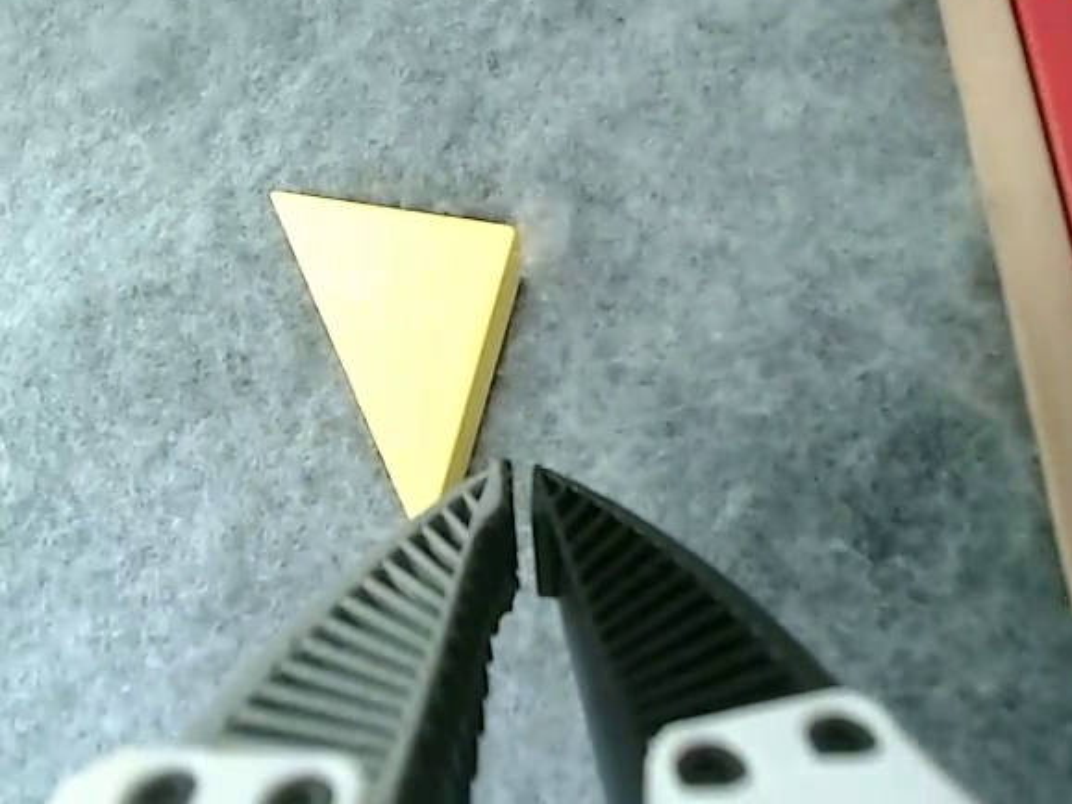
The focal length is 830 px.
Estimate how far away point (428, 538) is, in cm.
10.5
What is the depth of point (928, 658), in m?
0.134
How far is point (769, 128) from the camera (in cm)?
16.2
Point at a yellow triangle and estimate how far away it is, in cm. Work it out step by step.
Pixel: (406, 314)
Endpoints: (339, 356), (521, 278)
Apparent size = sqrt((521 - 339)^2 + (356 - 278)^2) = 198 px
True size ≈ 4.4 cm
Distance = focal length * true size / apparent size = 830 * 4.4 / 198 = 18.4 cm
